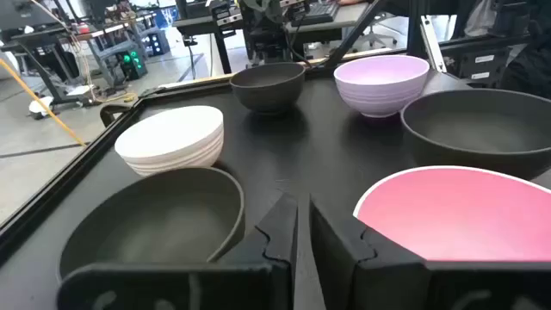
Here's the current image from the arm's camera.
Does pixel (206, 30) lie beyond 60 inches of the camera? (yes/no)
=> No.
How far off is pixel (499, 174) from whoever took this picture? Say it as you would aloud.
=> Eight inches.
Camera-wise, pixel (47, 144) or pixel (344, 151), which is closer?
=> Pixel (344, 151).
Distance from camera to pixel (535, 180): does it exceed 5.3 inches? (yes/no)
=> Yes.
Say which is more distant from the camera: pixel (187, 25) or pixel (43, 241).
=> Pixel (187, 25).
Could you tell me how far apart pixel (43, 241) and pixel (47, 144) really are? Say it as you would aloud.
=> One hundred twenty-seven inches.
